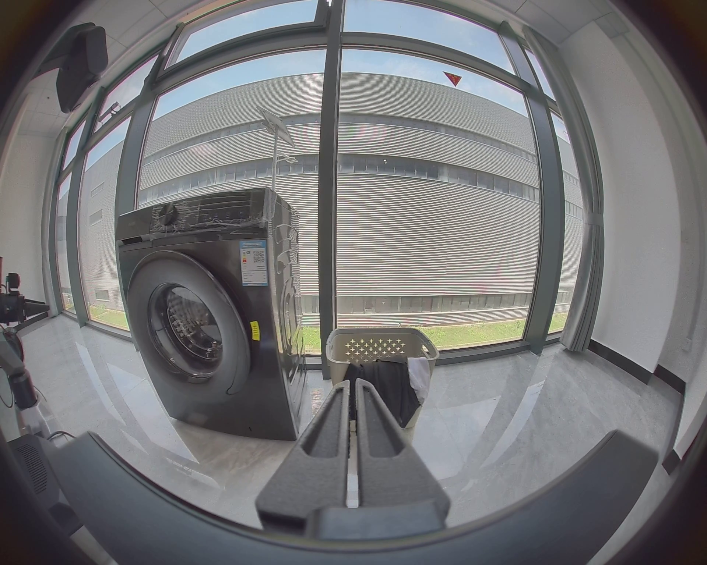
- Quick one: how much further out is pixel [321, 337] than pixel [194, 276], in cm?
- 52.7 cm.
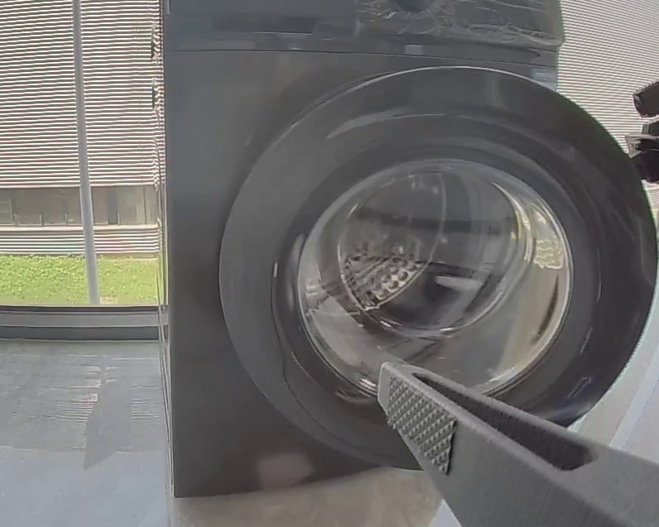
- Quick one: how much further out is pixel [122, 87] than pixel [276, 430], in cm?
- 18.6 cm.
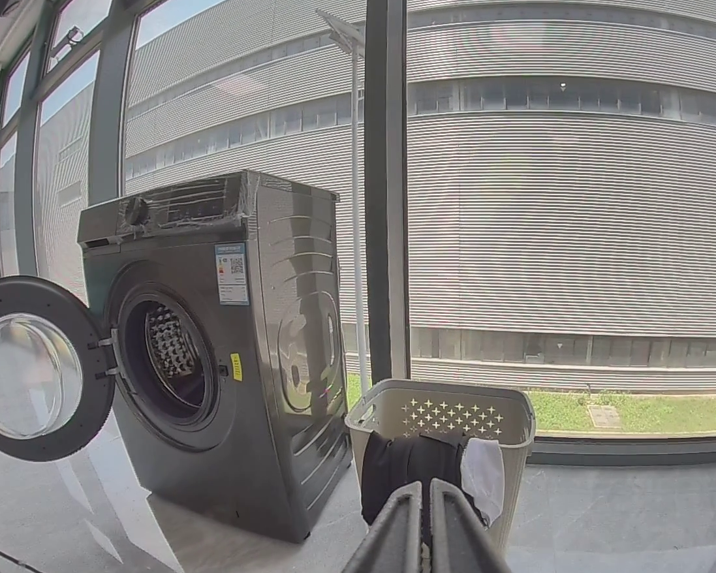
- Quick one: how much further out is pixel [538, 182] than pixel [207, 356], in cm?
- 17.3 cm.
